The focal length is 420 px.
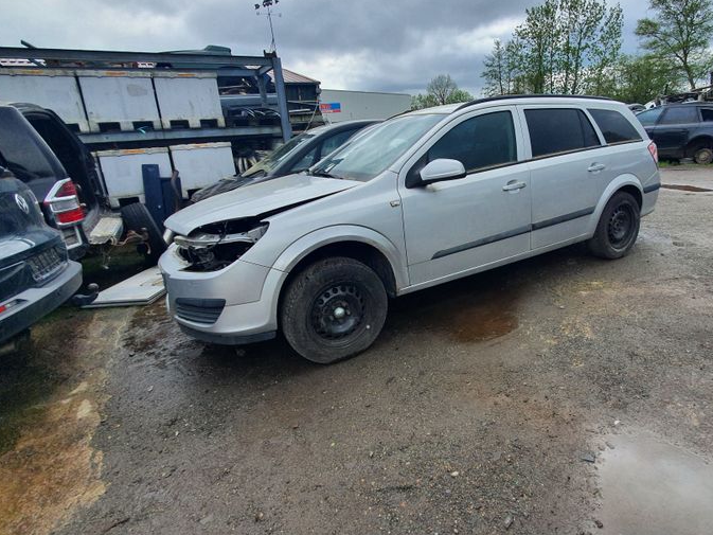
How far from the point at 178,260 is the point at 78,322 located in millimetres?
1834

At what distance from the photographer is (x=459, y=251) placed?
124 inches

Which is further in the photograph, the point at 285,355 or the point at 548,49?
the point at 548,49

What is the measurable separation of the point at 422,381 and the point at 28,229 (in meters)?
2.65

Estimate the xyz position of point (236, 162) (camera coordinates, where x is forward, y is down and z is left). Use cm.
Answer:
(913, -223, 242)

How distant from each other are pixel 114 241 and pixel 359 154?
310 cm

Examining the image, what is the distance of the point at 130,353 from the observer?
360cm

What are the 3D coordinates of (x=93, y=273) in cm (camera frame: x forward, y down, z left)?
(557, 5, 307)

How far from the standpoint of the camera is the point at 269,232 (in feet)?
8.63

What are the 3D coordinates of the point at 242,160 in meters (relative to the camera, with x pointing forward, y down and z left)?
(9.30, -2.32, 2.36)

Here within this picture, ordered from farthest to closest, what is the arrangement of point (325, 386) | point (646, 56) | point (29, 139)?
point (646, 56), point (29, 139), point (325, 386)

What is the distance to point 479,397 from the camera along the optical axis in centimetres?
240

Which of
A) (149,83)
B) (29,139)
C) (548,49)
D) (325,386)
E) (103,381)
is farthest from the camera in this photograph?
(548,49)

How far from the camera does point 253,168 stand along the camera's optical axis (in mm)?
6687

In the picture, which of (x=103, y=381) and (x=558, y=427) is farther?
(x=103, y=381)

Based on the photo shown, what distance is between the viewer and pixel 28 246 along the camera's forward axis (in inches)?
110

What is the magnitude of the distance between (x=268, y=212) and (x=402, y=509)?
1793mm

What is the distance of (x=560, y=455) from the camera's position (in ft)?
6.29

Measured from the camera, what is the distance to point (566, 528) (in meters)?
1.59

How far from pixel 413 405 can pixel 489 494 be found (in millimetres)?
708

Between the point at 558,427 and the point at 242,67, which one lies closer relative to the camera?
the point at 558,427

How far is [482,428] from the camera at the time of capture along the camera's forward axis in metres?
2.16

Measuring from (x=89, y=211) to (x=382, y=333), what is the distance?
3.85 meters
